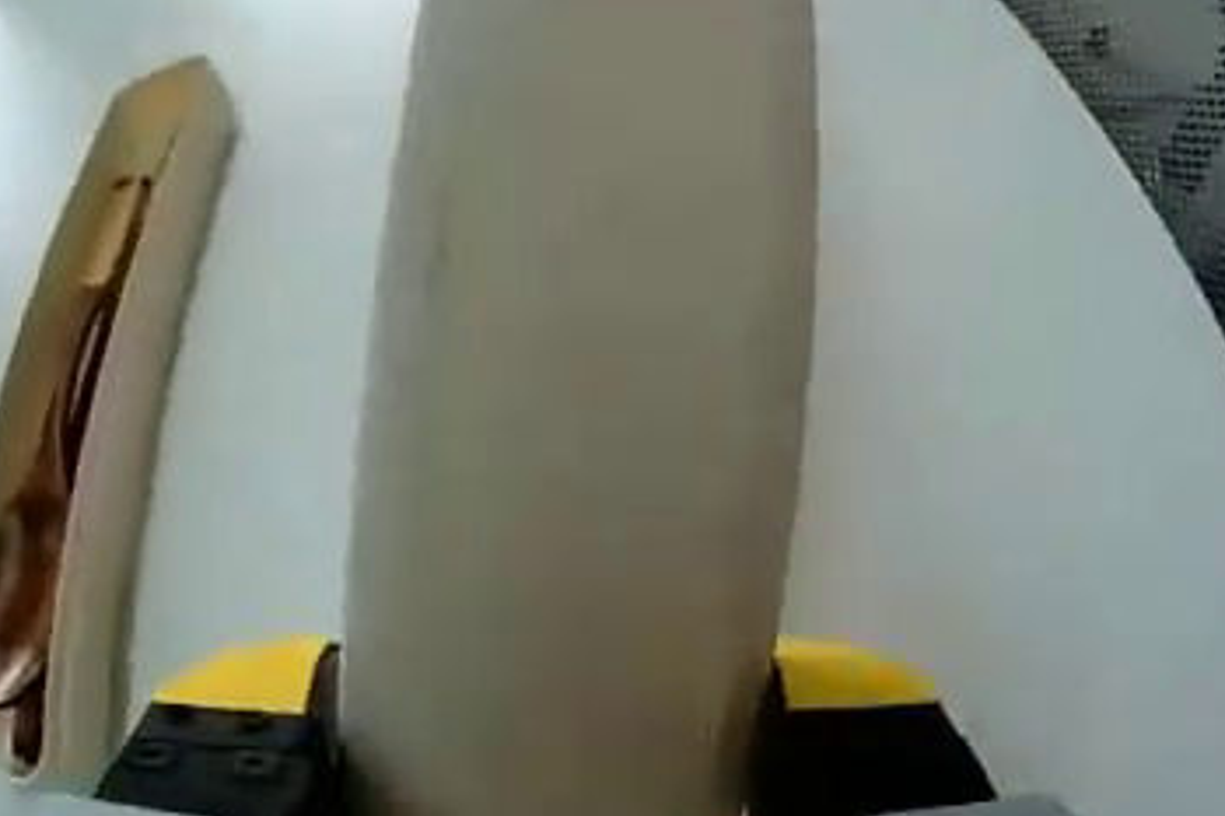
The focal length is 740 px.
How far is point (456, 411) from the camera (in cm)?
7.6
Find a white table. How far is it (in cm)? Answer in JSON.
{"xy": [1055, 474], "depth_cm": 13.0}
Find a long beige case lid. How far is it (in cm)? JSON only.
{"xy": [582, 369], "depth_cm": 7.8}
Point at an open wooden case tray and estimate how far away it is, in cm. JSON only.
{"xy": [92, 404], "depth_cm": 17.3}
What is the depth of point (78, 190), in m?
0.21
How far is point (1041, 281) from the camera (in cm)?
15.2
